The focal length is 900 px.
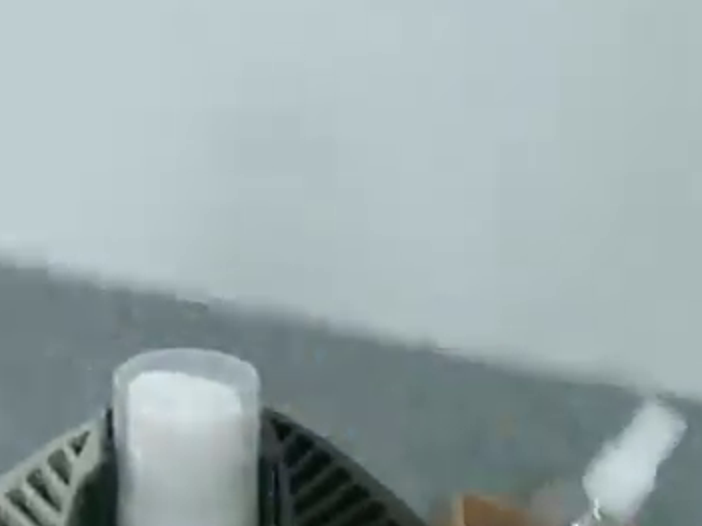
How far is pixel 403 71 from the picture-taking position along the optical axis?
50.0cm

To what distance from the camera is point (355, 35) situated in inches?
19.06

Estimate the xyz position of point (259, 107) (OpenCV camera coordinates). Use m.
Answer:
(-0.051, -0.086, 0.508)

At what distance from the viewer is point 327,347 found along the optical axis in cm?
56.2

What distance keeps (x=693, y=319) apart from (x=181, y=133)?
14.44 inches

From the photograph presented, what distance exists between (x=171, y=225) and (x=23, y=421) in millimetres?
162

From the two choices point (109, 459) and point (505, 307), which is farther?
point (505, 307)

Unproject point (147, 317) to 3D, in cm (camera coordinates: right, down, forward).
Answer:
(-12.1, 3.2, 52.6)

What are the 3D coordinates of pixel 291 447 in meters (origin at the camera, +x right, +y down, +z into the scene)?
(-0.008, 0.025, 0.123)

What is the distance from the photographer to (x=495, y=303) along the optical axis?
2.028ft

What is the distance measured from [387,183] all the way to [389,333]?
0.394 ft

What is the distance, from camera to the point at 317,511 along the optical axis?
109 millimetres

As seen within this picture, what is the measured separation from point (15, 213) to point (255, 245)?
0.150m

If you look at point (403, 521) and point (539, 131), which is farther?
point (539, 131)

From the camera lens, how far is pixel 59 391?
18.40 inches

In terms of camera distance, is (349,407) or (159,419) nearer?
(159,419)

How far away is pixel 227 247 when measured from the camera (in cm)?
56.9

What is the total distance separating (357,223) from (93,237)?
165 millimetres

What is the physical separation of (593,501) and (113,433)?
338mm

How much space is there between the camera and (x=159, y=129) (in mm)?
512

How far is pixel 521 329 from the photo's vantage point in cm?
63.3
